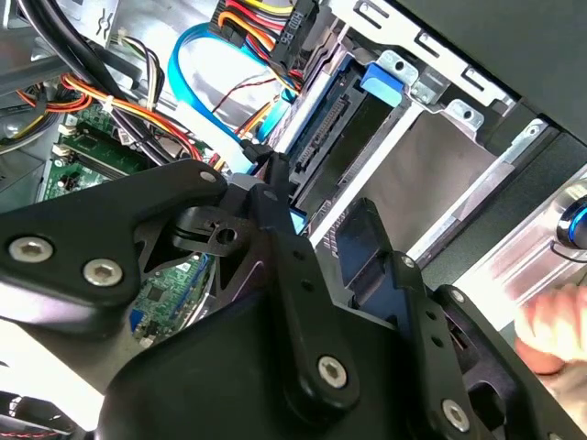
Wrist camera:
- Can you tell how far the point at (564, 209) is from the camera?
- 34.0 centimetres.
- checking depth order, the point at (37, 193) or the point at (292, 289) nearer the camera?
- The point at (292, 289).
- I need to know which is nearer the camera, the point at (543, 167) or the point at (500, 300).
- The point at (543, 167).
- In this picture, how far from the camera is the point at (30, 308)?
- 5.9 centimetres.
